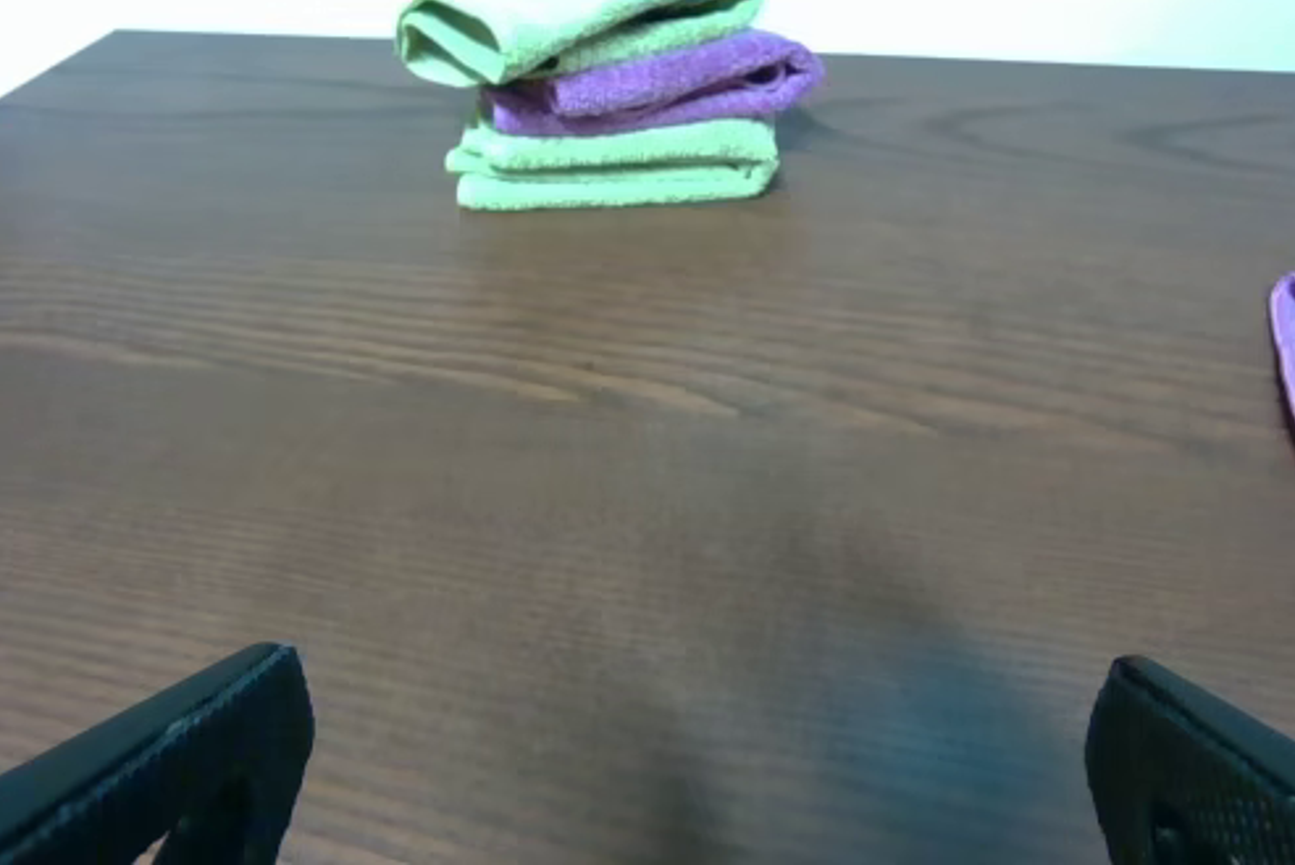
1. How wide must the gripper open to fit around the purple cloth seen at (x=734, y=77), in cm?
3.2
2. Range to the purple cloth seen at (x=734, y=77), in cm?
41.4
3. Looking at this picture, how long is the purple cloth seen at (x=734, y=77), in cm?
16.2
